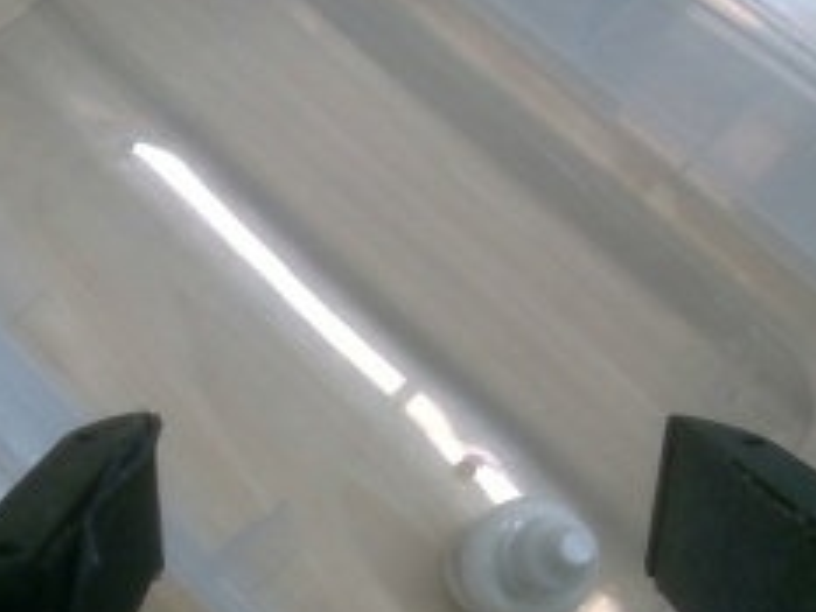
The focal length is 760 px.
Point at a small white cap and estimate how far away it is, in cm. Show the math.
Position in the image: (516, 561)
Endpoints: (450, 561), (597, 561)
Size in pixels = 597 - 450 = 147 px
Real size ≈ 4.4 cm
Depth = focal length · real size / size in pixels = 760 · 4.4 / 147 = 22.7 cm
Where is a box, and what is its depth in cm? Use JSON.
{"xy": [327, 306], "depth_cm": 25.2}
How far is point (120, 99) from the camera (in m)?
0.271
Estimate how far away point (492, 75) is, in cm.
27.1
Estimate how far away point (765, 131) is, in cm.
26.5
